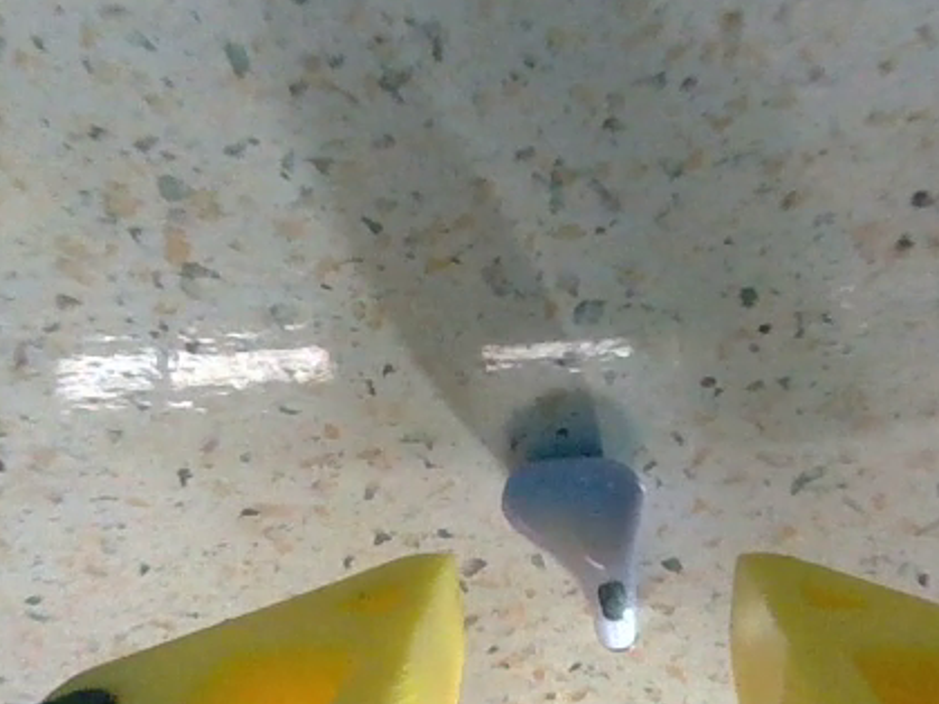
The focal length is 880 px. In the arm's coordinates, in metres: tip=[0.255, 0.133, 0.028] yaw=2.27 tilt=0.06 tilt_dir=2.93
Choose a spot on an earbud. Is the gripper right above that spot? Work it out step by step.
Earbud: pixel (577, 510)
Spot straight below the gripper: (592, 542)
Error right in the image ≈ -0.001 m
Error up in the image ≈ 0.003 m
Image right, in the arm's axes = (cos(yaw), sin(yaw)) = (cos(2.27), sin(2.27)) = (-0.644, 0.765)
Image up, in the arm's axes = (-sin(yaw), cos(yaw)) = (-0.765, -0.644)
Move = error right * image right + error up * image up = -0.001 * (-0.644, 0.765) + 0.003 * (-0.765, -0.644) = (-0.002, -0.003) m
Goal = tip + move = (0.255, 0.133) + (-0.002, -0.003) = (0.253, 0.130) m
Distance to move = sqrt((-0.002)^2 + (-0.003)^2) = 0.004 m
Lined up (within 0.02 m)? 0.004 < 0.02, so yes
